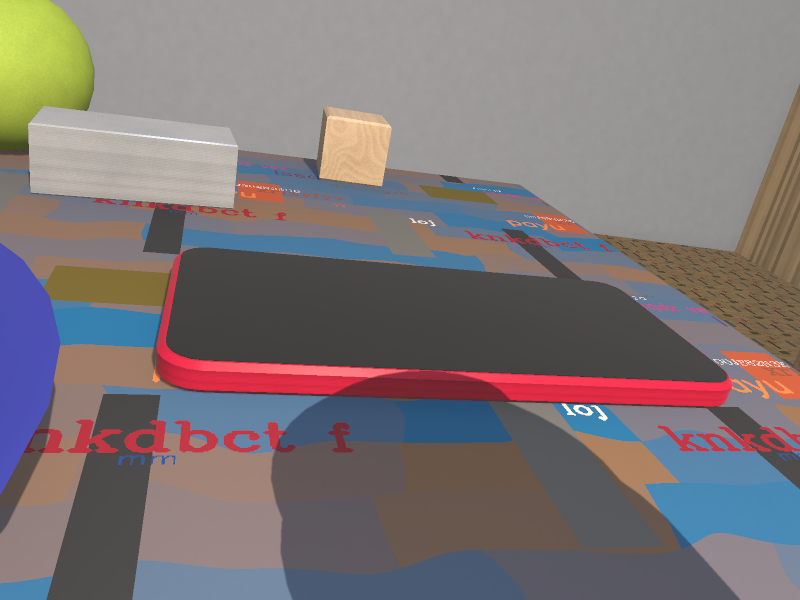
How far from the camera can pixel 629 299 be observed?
240mm

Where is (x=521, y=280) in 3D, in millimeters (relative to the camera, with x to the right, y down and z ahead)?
(43, -7, 238)

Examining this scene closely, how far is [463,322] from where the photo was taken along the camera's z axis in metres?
0.195

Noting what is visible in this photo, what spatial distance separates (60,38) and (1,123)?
43mm

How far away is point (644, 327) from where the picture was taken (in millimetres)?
217

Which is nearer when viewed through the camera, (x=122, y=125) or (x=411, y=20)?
(x=122, y=125)

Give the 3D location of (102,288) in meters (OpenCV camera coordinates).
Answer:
(-0.085, -0.003, 0.193)

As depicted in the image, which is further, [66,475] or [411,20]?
[411,20]

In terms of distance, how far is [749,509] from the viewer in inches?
5.86

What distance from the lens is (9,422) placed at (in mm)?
97

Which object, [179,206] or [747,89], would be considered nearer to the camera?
[179,206]

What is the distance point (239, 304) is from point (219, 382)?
0.033m

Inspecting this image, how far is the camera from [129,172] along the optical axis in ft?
0.863

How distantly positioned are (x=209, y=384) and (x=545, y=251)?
19.4 centimetres

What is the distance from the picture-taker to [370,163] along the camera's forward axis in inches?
13.95

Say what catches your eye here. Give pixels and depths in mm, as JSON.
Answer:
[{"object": "block", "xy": [353, 147], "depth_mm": 350}]

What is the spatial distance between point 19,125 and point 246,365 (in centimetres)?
19.7

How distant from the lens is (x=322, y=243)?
0.262 m
